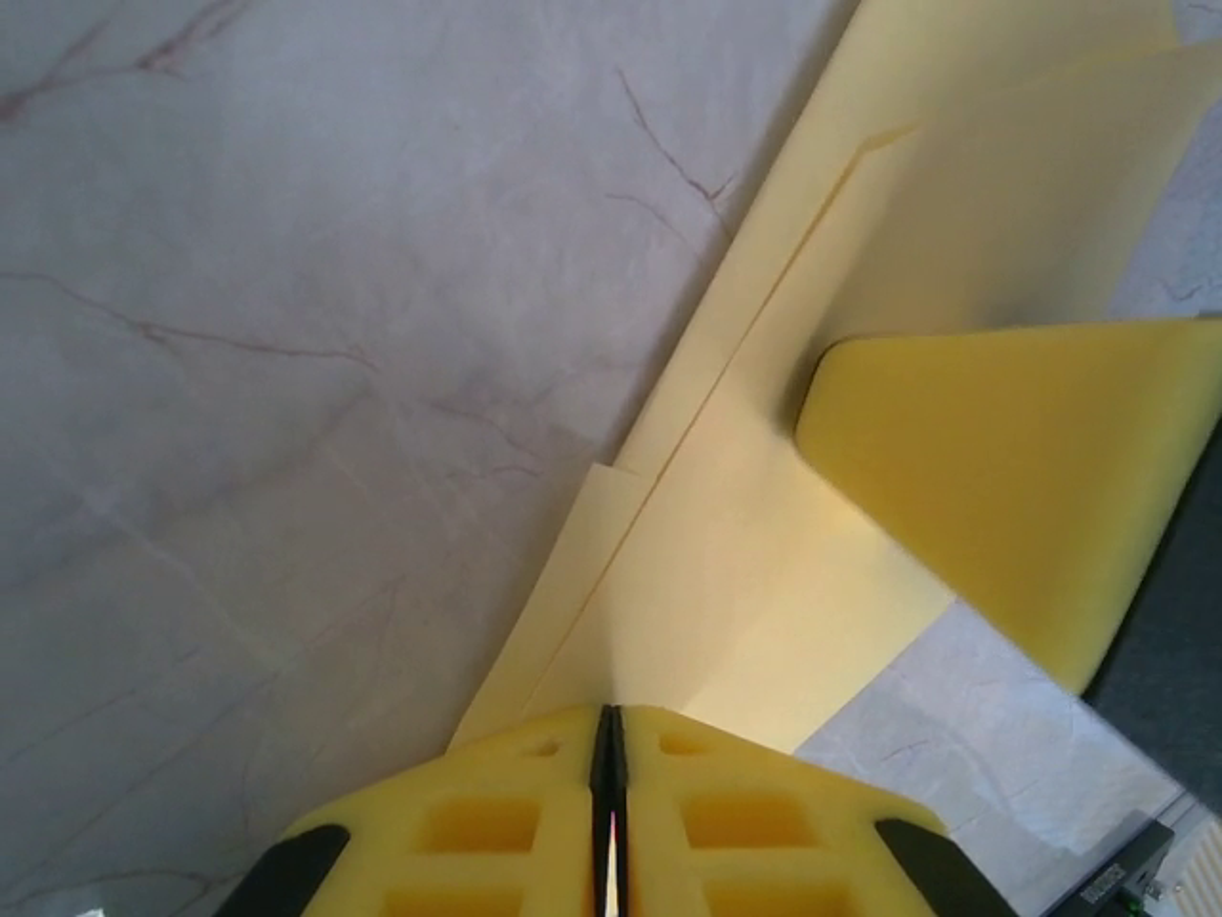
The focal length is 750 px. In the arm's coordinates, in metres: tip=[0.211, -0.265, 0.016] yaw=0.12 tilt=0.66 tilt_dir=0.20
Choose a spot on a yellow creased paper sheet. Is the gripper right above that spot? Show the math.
Yellow creased paper sheet: pixel (718, 591)
Where the gripper would land: (598, 737)
Gap right in the image ≈ 0.019 m
Gap up in the image ≈ 0.015 m
Image right, in the arm's axes = (cos(yaw), sin(yaw)) = (cos(0.12), sin(0.12)) = (0.993, 0.120)
Image up, in the arm's axes = (-sin(yaw), cos(yaw)) = (-0.120, 0.993)
Move = gap right × image right + gap up × image up = 0.019 × (0.993, 0.120) + 0.015 × (-0.120, 0.993) = (0.017, 0.017) m
Goal = tip + move = (0.211, -0.265) + (0.017, 0.017) = (0.228, -0.248) m
Distance to move = √(0.017² + 0.017²) = 0.024 m
Lined up (within 0.02 m)? 0.024 ≥ 0.02, so no
